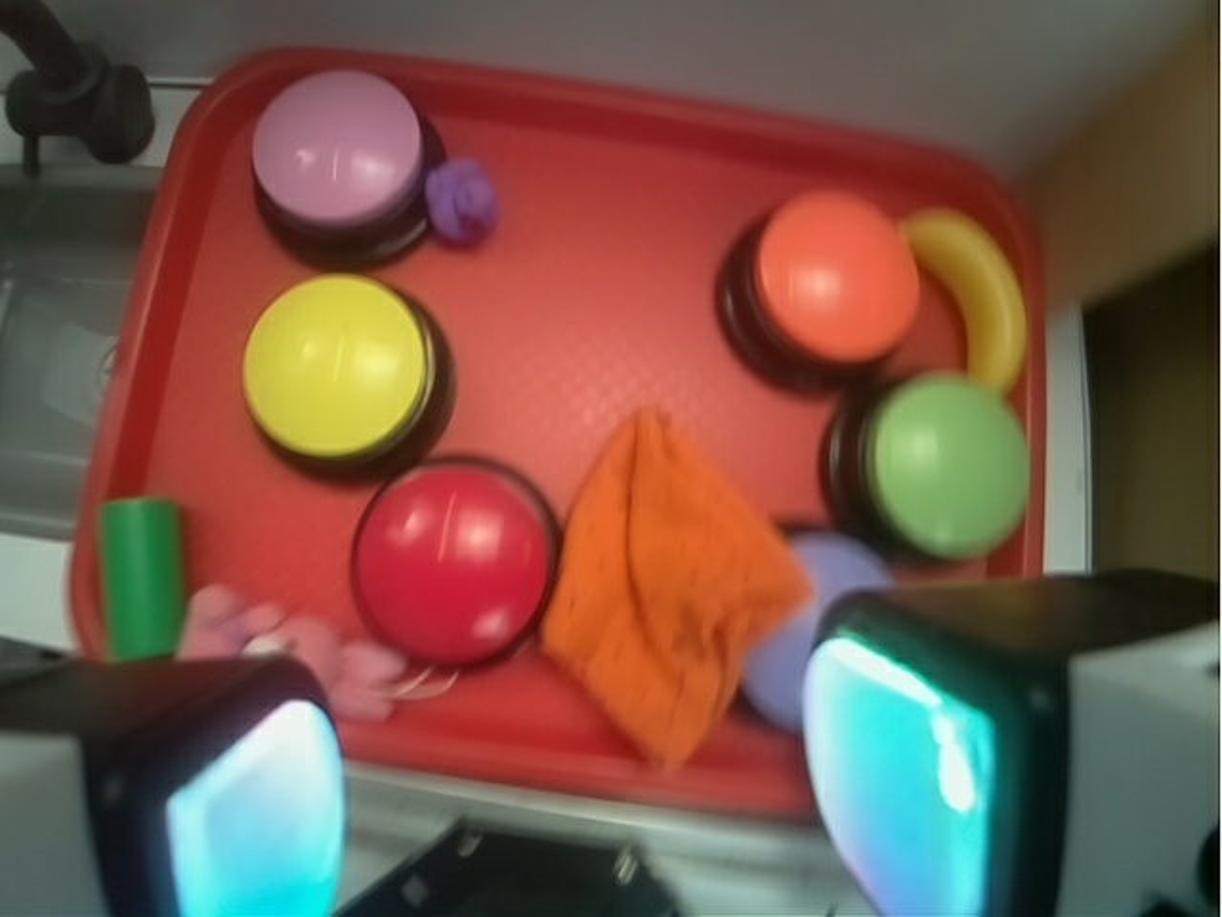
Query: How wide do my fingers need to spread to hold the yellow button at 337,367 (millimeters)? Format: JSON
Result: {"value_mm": 73}
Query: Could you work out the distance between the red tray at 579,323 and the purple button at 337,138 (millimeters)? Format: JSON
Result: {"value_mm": 126}
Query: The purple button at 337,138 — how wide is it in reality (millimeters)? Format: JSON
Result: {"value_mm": 69}
